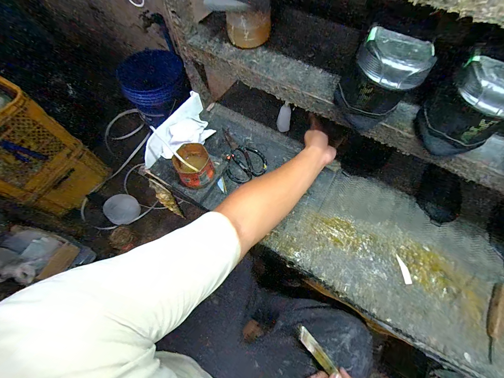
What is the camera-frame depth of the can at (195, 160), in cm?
52.8
